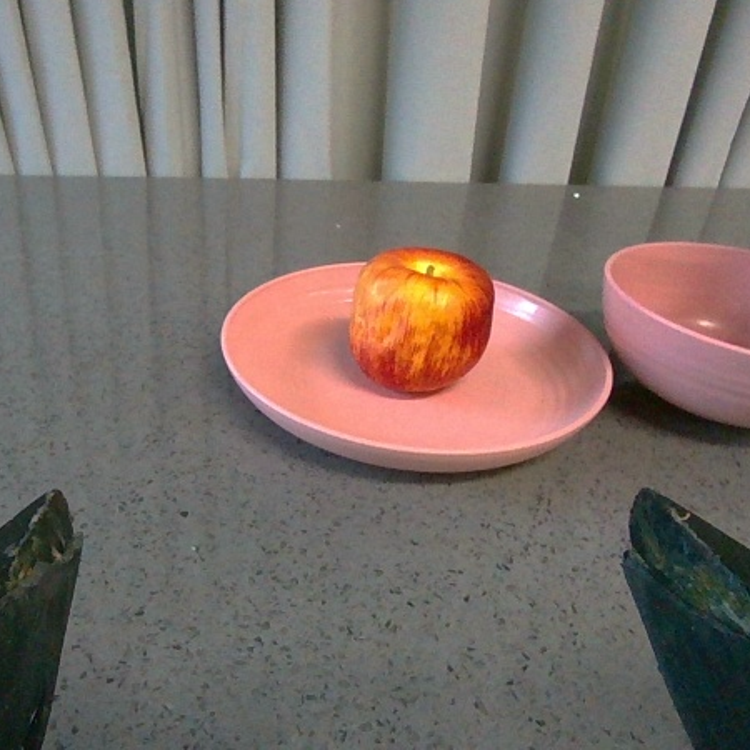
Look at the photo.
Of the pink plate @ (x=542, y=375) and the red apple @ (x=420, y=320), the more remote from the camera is the pink plate.
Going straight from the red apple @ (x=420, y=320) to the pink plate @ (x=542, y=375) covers 0.09 m.
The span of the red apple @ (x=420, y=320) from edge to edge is 0.06 m.
